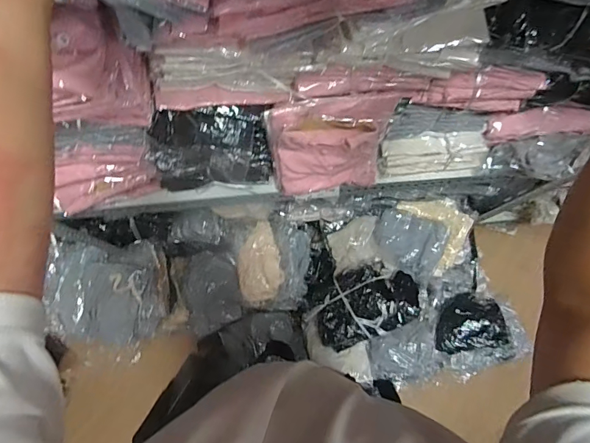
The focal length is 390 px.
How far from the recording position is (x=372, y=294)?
47.68 inches

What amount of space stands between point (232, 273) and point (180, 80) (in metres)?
0.817

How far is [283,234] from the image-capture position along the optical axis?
1214 millimetres

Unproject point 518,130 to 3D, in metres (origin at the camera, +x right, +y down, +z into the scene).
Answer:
(0.483, -0.196, 0.850)

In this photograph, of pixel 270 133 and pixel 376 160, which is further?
pixel 376 160

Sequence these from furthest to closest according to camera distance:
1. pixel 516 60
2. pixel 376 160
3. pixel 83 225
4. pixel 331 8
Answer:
pixel 83 225 → pixel 376 160 → pixel 516 60 → pixel 331 8

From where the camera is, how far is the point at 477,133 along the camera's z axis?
85.6 cm

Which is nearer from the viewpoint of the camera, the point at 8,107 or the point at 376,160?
the point at 8,107

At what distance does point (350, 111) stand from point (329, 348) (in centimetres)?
79.7

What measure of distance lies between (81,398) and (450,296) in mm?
1322

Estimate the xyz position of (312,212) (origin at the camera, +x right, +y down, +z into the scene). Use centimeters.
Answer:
(5.4, -2.8, 118.7)

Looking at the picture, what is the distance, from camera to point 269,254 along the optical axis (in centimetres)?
119.9

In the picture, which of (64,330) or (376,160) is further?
(64,330)

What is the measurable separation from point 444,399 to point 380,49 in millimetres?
1161

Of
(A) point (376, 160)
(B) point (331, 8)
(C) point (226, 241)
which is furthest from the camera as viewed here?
(C) point (226, 241)

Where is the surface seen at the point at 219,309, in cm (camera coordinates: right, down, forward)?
(-24.8, 28.8, 129.2)

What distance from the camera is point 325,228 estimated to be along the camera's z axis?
1.352 m

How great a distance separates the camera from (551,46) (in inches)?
23.59

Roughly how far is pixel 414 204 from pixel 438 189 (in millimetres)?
90

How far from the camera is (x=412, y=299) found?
123.1 centimetres

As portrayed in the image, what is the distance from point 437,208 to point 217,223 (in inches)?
26.74

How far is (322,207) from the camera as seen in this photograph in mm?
1182

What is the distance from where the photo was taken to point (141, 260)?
1175 mm
